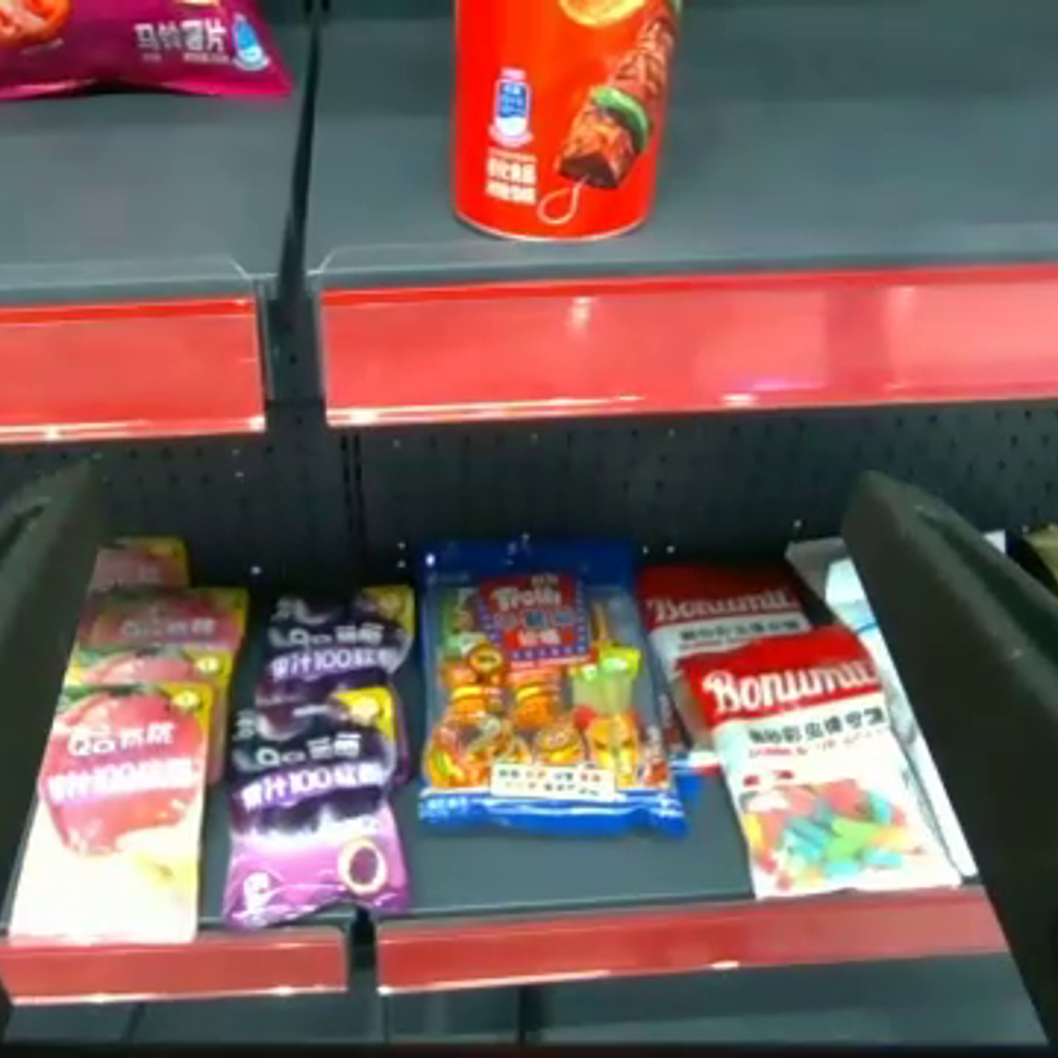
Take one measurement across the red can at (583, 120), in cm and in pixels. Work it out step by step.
Actual size ≈ 6.2 cm
Edges: (454, 120), (662, 120)
Size in pixels = 662 - 454 = 208 px
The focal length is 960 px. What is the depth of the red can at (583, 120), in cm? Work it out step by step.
Distance = focal length · actual size / size in pixels = 960 · 6.2 / 208 = 28.6 cm
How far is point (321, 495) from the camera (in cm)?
71.6
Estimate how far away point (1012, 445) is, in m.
0.730
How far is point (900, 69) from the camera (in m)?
0.412
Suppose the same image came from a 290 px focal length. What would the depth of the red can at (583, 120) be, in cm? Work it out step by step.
Distance = focal length · actual size / size in pixels = 290 · 6.2 / 208 = 8.6 cm
